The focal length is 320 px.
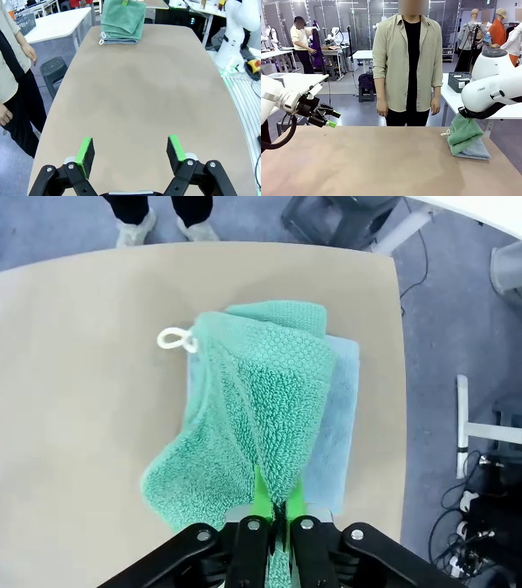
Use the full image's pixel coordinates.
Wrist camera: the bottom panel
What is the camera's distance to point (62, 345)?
0.301m

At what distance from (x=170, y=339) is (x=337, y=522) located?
0.268 meters

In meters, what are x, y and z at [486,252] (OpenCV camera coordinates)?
(1.300, -0.827, 1.379)

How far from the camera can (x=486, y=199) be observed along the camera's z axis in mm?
390

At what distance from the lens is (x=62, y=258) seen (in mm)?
303

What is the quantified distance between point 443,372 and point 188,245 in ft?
4.468

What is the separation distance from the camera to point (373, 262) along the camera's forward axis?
346 mm

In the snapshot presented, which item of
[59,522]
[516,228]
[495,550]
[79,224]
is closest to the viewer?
[59,522]

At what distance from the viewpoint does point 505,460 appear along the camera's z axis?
3.894ft

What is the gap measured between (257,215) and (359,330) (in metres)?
1.147

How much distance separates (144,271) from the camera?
0.314 meters

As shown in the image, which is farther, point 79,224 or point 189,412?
point 79,224

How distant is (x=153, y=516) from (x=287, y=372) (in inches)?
10.29

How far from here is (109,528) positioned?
0.300 metres

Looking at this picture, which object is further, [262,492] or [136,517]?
[136,517]

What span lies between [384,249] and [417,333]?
67.6 centimetres

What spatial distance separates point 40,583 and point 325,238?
4.596 ft

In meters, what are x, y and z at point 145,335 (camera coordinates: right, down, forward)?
(-0.120, -0.059, 0.313)

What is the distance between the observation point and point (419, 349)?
1.299 metres

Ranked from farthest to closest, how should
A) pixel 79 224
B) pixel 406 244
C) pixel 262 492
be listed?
pixel 406 244 > pixel 79 224 > pixel 262 492

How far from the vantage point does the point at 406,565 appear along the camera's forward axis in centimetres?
7.9

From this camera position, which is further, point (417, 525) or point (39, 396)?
point (417, 525)

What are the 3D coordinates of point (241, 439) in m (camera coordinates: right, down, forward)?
(-0.009, 0.021, 0.143)
